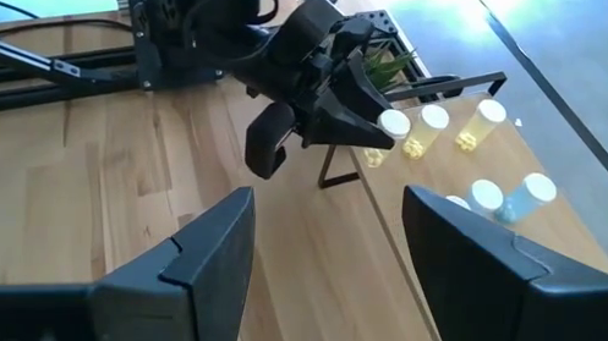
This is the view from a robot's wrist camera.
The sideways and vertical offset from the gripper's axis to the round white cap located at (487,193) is 15 cm to the right and 11 cm down.
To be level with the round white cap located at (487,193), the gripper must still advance 19 cm.
